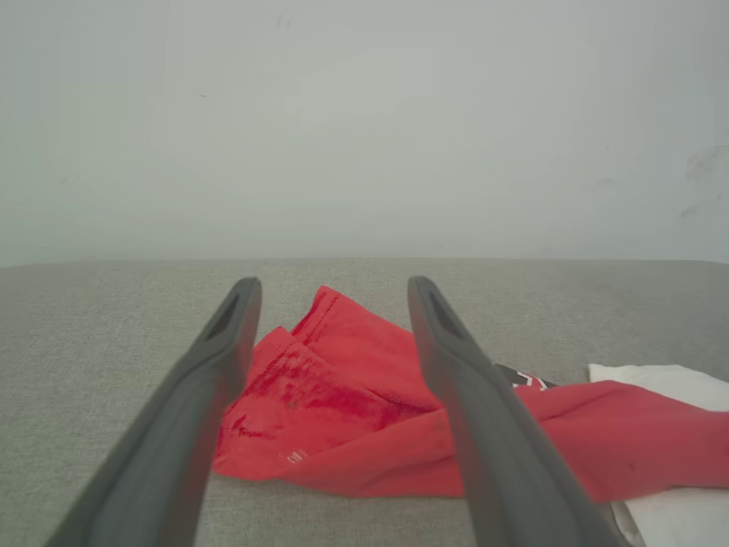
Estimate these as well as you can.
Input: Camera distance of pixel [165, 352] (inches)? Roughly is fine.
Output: 11
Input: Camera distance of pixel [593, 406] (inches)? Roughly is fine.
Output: 9
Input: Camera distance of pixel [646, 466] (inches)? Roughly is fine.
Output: 7
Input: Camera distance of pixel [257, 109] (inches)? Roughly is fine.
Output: 19
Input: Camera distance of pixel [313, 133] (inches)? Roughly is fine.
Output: 20
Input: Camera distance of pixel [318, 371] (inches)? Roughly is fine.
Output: 9
